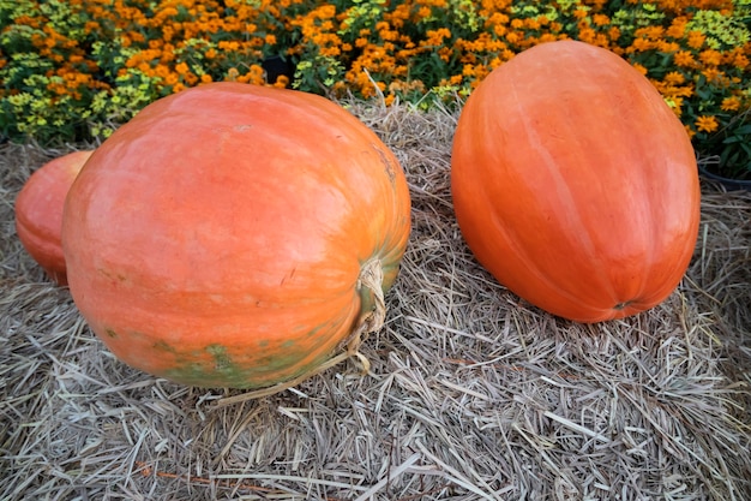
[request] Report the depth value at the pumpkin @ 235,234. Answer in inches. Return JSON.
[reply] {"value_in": 29.4}
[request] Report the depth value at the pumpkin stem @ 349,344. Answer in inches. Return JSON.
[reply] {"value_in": 36.3}
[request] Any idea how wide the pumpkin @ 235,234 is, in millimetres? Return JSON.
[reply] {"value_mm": 457}
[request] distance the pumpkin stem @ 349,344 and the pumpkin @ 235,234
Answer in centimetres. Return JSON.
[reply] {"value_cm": 27.5}
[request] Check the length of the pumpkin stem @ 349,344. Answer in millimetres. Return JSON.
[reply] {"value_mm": 295}
